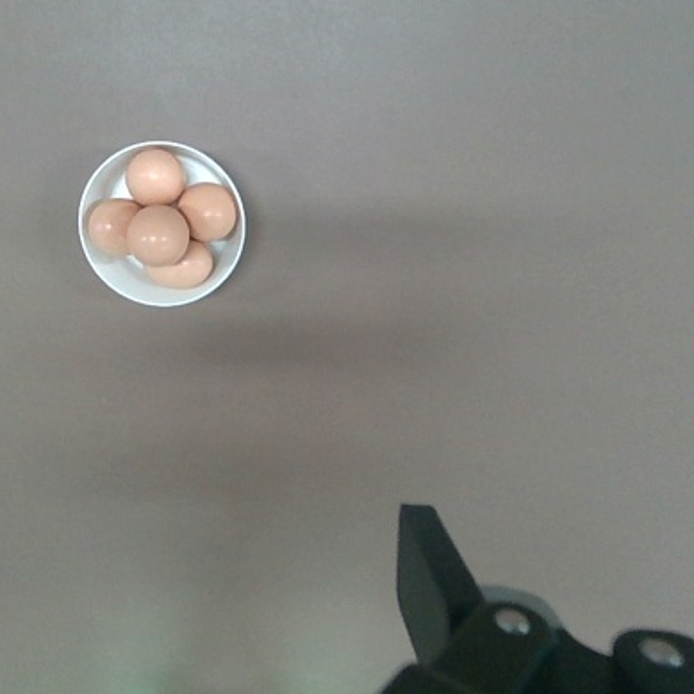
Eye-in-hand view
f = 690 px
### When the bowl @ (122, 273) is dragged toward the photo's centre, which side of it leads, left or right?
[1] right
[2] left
[1]

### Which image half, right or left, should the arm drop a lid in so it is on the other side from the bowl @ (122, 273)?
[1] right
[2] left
[1]

